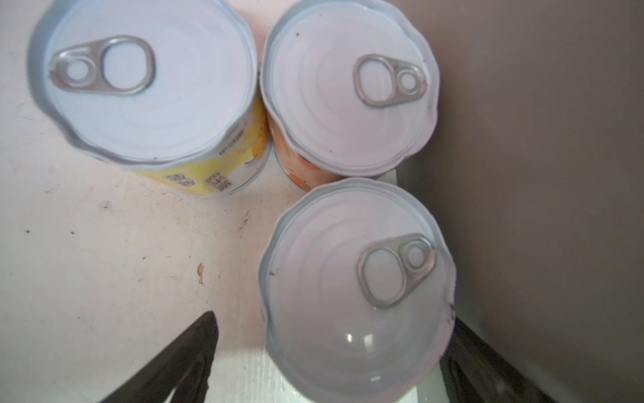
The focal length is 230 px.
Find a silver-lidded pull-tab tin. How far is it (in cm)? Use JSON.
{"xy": [356, 279], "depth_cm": 7.8}
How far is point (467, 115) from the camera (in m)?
0.10
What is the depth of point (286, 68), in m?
0.09
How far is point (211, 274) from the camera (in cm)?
13.0
